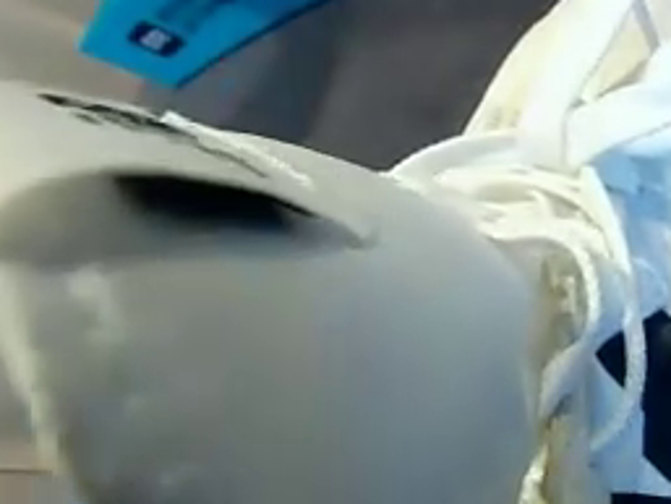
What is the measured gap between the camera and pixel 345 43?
34.8 cm

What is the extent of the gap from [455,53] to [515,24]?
3.4 cm

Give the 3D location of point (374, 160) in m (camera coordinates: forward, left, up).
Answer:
(0.279, -0.017, 0.046)

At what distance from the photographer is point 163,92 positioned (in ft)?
2.200

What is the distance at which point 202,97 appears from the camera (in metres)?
0.532

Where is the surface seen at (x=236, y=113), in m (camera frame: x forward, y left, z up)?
(0.443, 0.088, 0.114)

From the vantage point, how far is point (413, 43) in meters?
0.292

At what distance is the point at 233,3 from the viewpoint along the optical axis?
0.430 metres

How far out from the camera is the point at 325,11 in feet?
1.289

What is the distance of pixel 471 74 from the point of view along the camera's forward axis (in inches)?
9.77

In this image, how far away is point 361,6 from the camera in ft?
1.161
